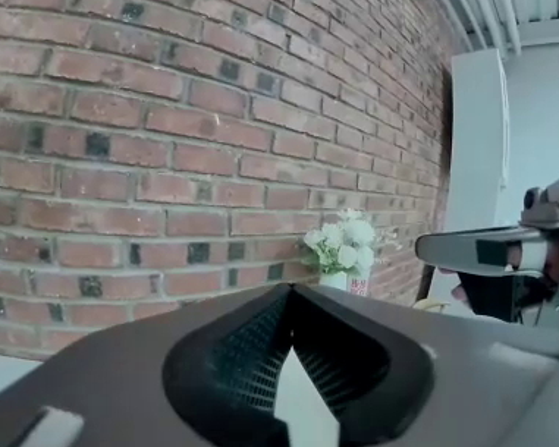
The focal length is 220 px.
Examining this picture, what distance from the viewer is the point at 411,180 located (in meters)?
0.801

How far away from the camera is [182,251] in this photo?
15.62 inches

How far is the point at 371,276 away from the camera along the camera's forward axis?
770 mm

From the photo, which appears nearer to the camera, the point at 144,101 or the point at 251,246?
the point at 144,101

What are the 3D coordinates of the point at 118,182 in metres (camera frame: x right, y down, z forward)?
(-0.260, -0.056, 0.311)

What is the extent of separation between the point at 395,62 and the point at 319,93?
17.44 inches

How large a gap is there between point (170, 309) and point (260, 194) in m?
0.290

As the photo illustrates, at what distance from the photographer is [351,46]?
1.580 feet

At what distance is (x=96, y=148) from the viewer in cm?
27.9

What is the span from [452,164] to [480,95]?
1.265 feet

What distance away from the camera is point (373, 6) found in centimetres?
48.9

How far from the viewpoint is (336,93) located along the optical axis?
494 mm

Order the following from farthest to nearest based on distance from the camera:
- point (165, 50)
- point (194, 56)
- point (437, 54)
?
point (437, 54) → point (194, 56) → point (165, 50)

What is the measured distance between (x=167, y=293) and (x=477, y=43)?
2.729 metres

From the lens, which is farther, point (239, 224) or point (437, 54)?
point (437, 54)

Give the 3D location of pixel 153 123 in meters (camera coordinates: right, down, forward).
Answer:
(-0.211, -0.155, 0.314)

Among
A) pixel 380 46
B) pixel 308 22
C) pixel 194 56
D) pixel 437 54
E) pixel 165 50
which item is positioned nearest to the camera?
pixel 165 50

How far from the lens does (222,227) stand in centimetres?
42.6

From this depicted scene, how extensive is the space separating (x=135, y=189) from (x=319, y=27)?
0.558 metres

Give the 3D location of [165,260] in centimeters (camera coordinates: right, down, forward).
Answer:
(-20.5, 7.1, 38.3)

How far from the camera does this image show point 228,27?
318 mm

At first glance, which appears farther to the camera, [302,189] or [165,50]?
[302,189]

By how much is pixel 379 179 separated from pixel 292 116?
38.5cm
